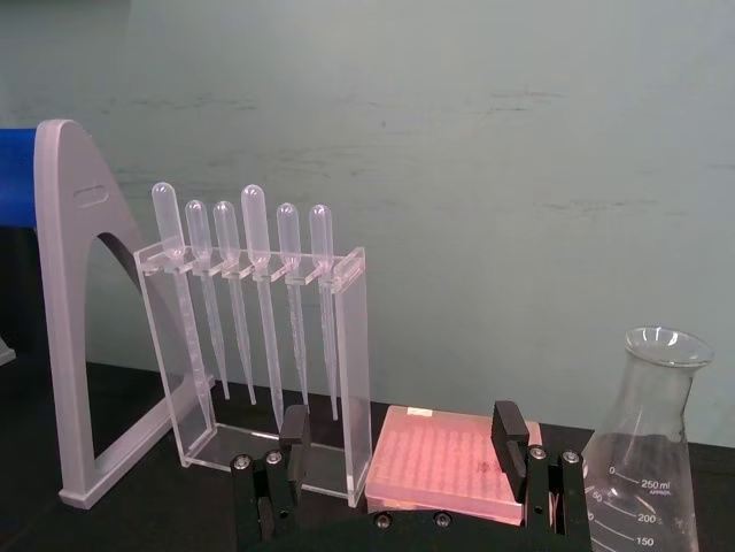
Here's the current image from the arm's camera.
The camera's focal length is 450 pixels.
[INFO] conical flask pixel: 643,454
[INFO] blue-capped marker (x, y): not visible
[INFO] depth at the point at 300,220: 0.715 metres
